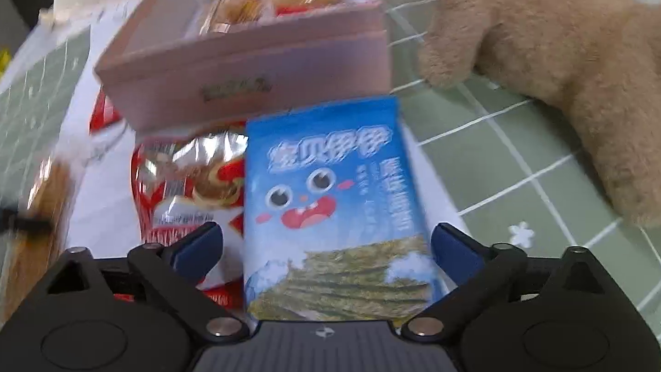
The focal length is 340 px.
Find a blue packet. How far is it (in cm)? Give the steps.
Position in the image: (337, 237)
Edges: (244, 228), (419, 207)
Size in the image = √((419 - 244)² + (228 - 207)²) = 176 px
True size ≈ 7.2 cm
Depth = focal length × true size / size in the image = 340 × 7.2 / 176 = 13.9 cm
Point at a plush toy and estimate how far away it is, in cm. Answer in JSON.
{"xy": [541, 20], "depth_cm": 13.9}
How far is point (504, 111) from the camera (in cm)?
19.3
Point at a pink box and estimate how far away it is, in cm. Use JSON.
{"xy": [163, 76], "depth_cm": 20.1}
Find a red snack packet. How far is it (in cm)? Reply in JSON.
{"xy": [186, 184], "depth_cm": 18.2}
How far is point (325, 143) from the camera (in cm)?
15.7
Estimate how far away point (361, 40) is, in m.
0.19
